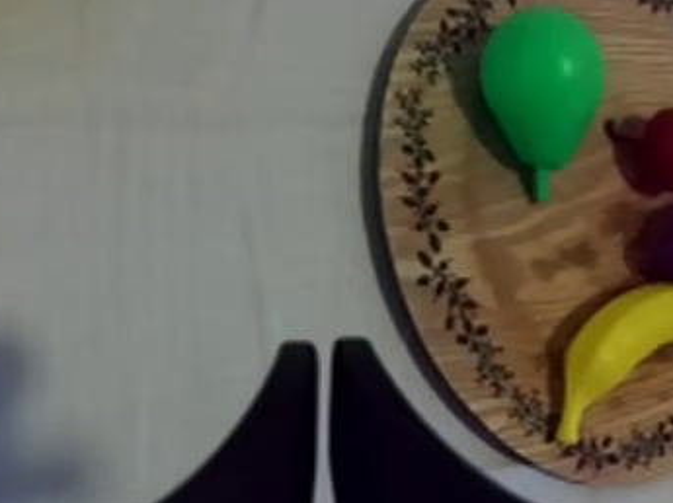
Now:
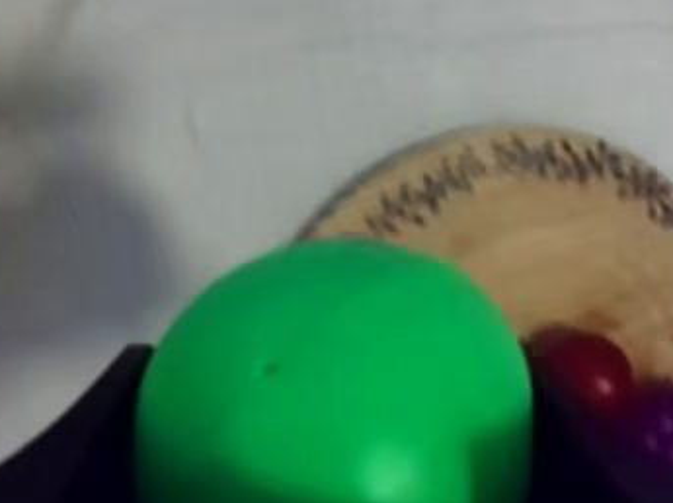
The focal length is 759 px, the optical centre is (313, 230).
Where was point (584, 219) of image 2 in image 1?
[657, 39]
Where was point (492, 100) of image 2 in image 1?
out of view
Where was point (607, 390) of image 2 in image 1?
out of view
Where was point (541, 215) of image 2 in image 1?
[626, 24]
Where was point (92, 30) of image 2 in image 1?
out of view
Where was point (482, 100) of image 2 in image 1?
out of view
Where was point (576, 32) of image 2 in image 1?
out of view
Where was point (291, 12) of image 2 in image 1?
out of view
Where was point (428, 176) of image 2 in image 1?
out of view
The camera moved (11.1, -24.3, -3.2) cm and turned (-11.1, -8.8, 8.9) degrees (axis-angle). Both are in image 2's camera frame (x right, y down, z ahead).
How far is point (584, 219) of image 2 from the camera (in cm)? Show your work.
In image 1: (657, 39)
Lens distortion: too large to triangulate
Depth ~ 41.5 cm
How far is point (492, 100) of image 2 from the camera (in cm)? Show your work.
In image 1: out of view, so can't triangulate
Depth ~ 42.1 cm
